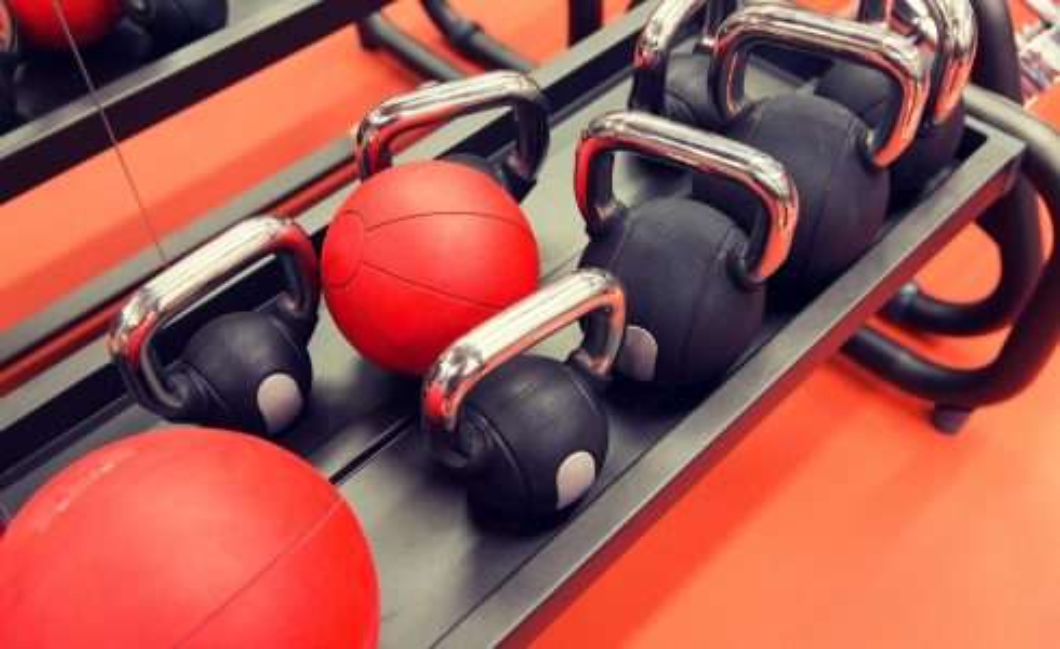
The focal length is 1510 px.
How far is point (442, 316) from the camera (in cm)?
132.6
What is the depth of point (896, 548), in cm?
188.1
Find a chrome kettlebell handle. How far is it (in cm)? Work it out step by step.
Location: (695, 161)
Edges: (583, 139), (797, 217)
Size in pixels = √((797 − 583)² + (217 − 139)²) = 228 px
True size ≈ 19.8 cm
Depth = focal length × true size / size in pixels = 1510 × 19.8 / 228 = 131.1 cm
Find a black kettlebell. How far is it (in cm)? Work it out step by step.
Location: (684, 245)
Edges: (654, 115), (710, 381)
Size in pixels = √((710 − 654)² + (381 − 115)²) = 272 px
True size ≈ 24.1 cm
Depth = focal length × true size / size in pixels = 1510 × 24.1 / 272 = 133.8 cm
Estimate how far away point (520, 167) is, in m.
1.505
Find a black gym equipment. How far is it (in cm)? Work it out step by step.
Location: (528, 403)
Edges: (481, 518), (587, 269)
Size in pixels = √((587 − 481)² + (518 − 269)²) = 271 px
True size ≈ 22.8 cm
Depth = focal length × true size / size in pixels = 1510 × 22.8 / 271 = 127.0 cm
